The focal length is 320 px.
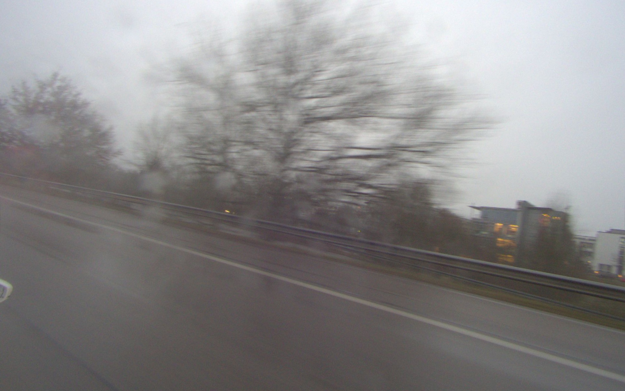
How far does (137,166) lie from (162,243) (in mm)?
20726

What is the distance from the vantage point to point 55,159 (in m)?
31.7

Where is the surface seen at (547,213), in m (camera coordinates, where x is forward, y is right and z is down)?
(27.88, 20.28, 0.78)

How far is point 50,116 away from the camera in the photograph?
27578mm

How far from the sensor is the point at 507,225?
75.5 metres

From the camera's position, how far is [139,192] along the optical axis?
26464 mm

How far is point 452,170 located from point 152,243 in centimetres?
1349

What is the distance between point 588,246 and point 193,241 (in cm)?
3162

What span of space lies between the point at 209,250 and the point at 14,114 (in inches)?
1420

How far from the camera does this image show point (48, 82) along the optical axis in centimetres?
3461

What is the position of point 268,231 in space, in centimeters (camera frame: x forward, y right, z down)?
(1368, -195, 113)

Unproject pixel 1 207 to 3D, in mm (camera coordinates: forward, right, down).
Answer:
(13781, -13394, 141)

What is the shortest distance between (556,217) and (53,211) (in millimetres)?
33987

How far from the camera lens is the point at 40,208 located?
1218cm

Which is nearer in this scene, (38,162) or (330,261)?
(330,261)

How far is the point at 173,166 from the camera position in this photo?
19.0 meters

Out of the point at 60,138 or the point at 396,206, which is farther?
the point at 60,138

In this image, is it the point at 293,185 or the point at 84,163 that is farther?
the point at 84,163

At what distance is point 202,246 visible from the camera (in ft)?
28.8

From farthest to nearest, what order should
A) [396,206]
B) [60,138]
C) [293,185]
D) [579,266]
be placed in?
[60,138] → [579,266] → [293,185] → [396,206]

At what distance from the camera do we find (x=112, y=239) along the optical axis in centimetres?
812

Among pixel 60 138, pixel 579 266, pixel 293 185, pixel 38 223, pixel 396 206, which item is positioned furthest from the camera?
pixel 60 138

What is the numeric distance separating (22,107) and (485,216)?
86885 millimetres
